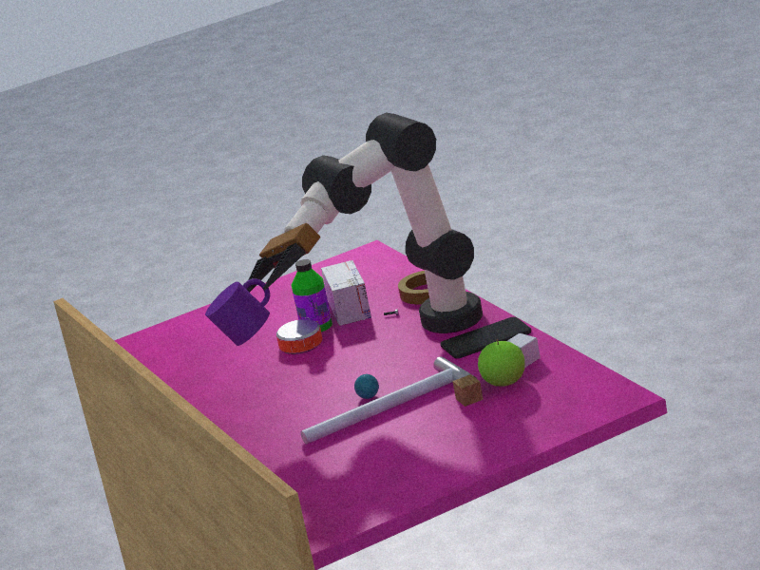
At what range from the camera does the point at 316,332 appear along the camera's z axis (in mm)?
3871

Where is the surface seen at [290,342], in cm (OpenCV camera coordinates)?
(-17.0, 10.9, 385.9)

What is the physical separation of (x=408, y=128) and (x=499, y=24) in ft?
13.415

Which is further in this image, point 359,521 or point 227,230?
point 227,230

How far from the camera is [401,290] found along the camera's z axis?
3994mm

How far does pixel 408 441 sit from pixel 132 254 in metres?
2.872

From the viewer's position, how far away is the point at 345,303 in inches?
154.99

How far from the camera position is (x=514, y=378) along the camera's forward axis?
11.713 ft

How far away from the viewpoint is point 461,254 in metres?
3.794

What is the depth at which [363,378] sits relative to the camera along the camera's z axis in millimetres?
3629

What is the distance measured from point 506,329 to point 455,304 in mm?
115

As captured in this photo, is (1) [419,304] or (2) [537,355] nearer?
(2) [537,355]

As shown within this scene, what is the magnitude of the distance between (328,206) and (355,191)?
6.4 centimetres

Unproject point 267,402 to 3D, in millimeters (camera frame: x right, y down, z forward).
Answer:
(-205, 213, 3708)

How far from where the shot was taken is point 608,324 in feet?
17.030

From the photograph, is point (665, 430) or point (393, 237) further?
point (393, 237)

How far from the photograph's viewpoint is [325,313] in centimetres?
393.5
